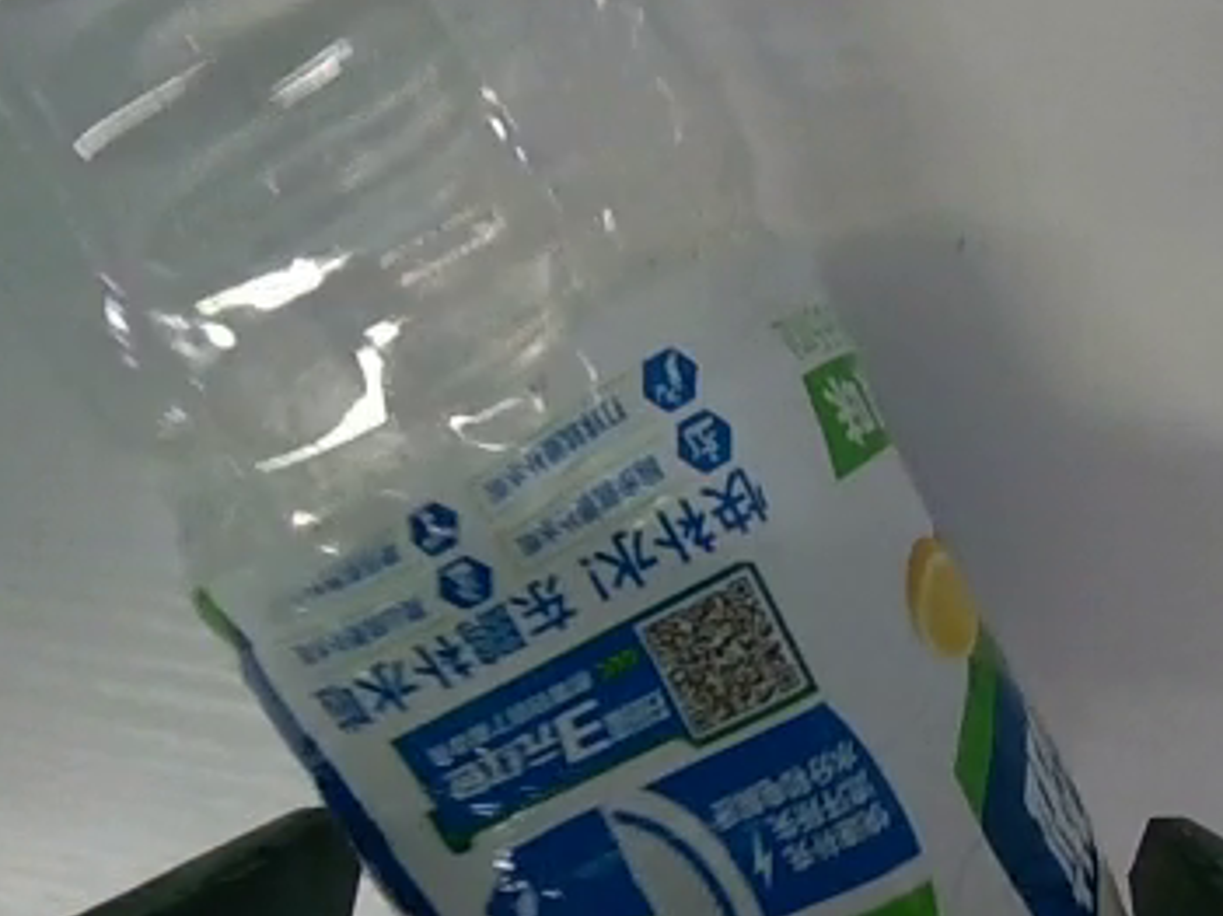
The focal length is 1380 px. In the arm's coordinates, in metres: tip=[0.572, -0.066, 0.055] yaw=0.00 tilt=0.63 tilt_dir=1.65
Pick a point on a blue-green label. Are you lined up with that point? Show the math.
Blue-green label: pixel (655, 714)
Where the gripper would land if lowered vertically: (735, 844)
Offset right in the image: about -0.004 m
Offset up in the image: about 0.023 m
Image right, in the arm's axes = (cos(yaw), sin(yaw)) = (cos(0.00), sin(0.00)) = (1.000, 0.000)
Image up, in the arm's axes = (-sin(yaw), cos(yaw)) = (0.000, 1.000)
Move = offset right * image right + offset up * image up = -0.004 * (1.000, 0.000) + 0.023 * (0.000, 1.000) = (-0.004, 0.023) m
New position = tip + move = (0.572, -0.066) + (-0.004, 0.023) = (0.568, -0.043) m
Distance to move = sqrt((-0.004)^2 + 0.023^2) = 0.023 m
Lined up (within 0.02 m)? 0.023 >= 0.02, so no
